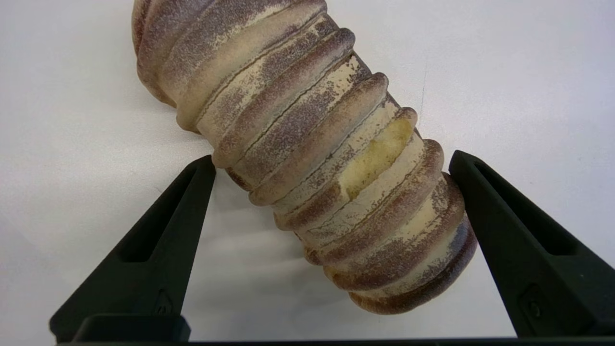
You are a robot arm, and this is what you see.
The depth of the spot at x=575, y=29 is 18.2 cm.
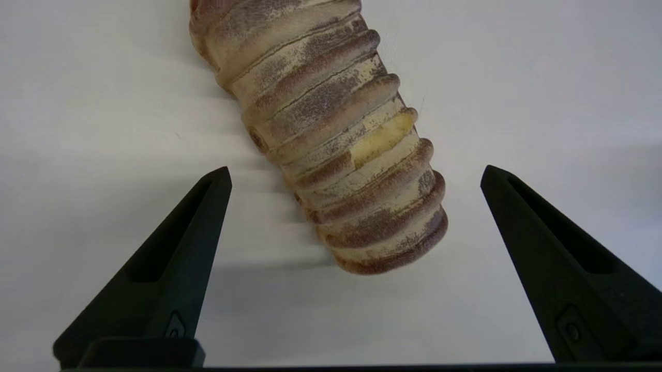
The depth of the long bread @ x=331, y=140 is 12.6 cm.
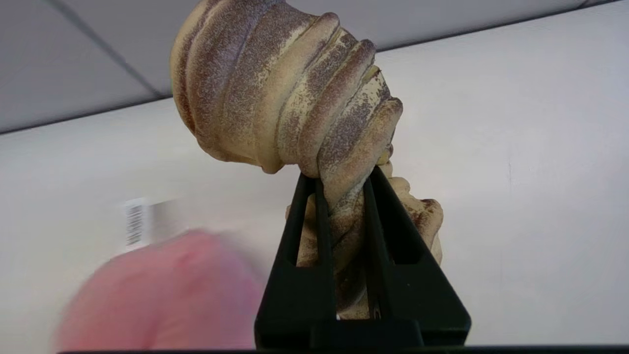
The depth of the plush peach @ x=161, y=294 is 17.8 cm.
